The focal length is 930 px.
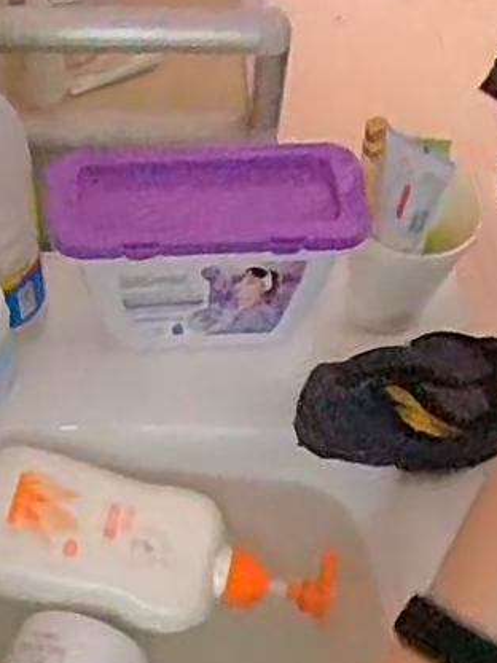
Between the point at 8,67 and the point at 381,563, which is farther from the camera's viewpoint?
the point at 8,67

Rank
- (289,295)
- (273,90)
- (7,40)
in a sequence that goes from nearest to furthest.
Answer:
(289,295) → (7,40) → (273,90)

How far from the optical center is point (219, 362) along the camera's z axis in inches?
24.54

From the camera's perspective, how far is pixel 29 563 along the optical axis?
0.518 m

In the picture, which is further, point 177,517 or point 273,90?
point 273,90

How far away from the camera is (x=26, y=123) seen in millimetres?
738

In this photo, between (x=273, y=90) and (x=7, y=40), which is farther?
(x=273, y=90)

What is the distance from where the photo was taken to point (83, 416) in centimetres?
62.4

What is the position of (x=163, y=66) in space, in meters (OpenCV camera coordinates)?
(-0.062, -0.190, 0.686)

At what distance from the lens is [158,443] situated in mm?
585

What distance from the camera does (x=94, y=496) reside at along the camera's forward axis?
54.4 cm

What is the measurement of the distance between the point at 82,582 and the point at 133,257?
19.0 centimetres

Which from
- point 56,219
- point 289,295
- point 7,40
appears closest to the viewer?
point 56,219

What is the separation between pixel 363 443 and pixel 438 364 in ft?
0.208

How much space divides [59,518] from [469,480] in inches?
10.12

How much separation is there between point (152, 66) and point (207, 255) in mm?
221

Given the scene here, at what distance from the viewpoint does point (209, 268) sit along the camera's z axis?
55.0 cm

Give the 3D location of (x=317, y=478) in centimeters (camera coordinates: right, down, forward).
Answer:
(4.4, 9.5, 59.7)

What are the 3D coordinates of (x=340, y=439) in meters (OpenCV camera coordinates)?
(0.054, 0.063, 0.549)

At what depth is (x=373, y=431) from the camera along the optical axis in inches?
21.33

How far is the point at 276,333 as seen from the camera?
0.612 meters

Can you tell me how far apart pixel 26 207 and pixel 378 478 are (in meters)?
0.275

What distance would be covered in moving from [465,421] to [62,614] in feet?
0.835
